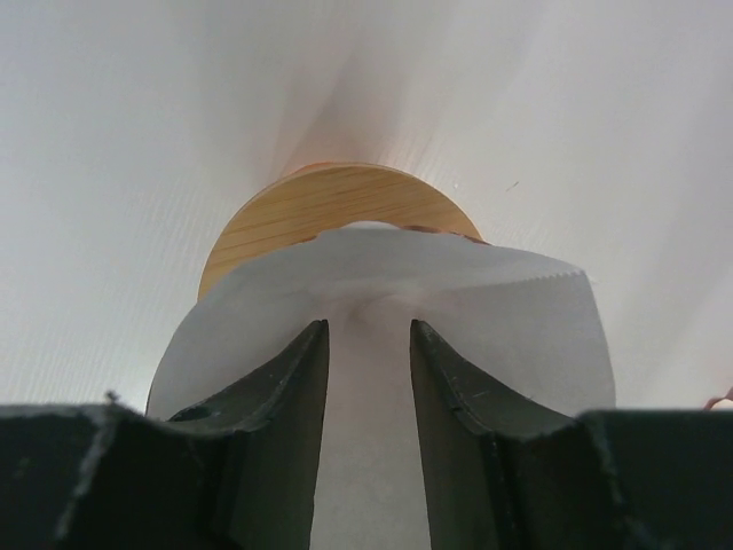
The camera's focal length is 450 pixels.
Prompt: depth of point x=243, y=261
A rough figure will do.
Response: 0.17m.

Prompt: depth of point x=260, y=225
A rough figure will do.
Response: 0.17m.

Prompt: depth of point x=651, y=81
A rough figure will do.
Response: 0.30m.

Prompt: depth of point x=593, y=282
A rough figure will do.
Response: 0.36m.

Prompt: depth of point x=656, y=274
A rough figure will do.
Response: 0.36m.

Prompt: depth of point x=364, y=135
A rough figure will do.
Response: 0.29m.

